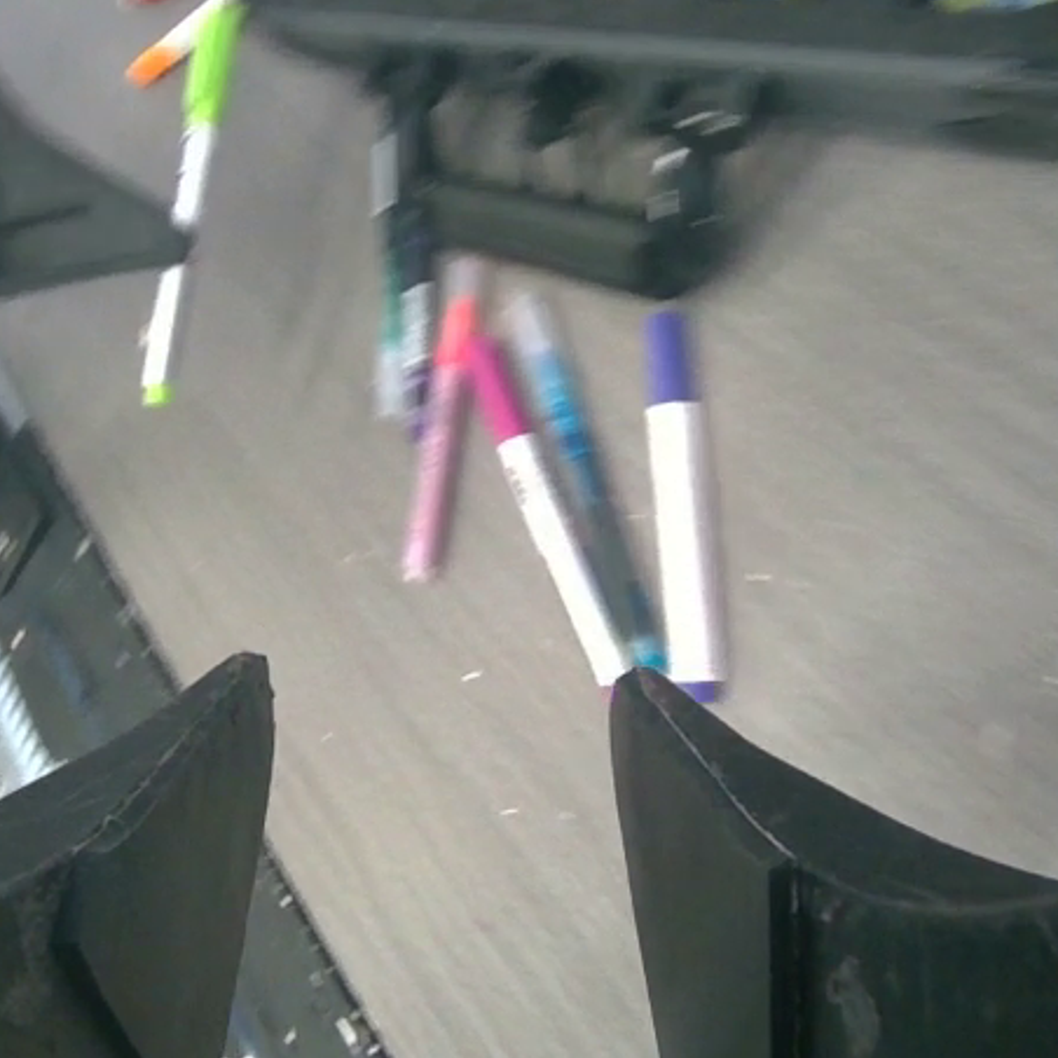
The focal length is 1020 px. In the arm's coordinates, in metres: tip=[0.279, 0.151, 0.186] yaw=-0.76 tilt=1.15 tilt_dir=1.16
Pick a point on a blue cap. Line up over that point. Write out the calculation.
Blue cap: at (672, 389)
Going straight down, the gripper lands at: (817, 703)
Offset right in the picture ≈ -0.036 m
Offset up in the picture ≈ 0.097 m
Picture right, in the arm's axes = (cos(yaw), sin(yaw)) = (cos(-0.76), sin(-0.76)) = (0.725, -0.689)
Picture up, in the arm's axes = (-sin(yaw), cos(yaw)) = (0.689, 0.725)
Move = offset right × picture right + offset up × picture up = -0.036 × (0.725, -0.689) + 0.097 × (0.689, 0.725) = (0.041, 0.095) m
New position = tip + move = (0.279, 0.151) + (0.041, 0.095) = (0.320, 0.246) m
Length of the move = √(0.041² + 0.095²) = 0.103 m
Lined up to begin with (within 0.02 m)? 0.103 ≥ 0.02, so no
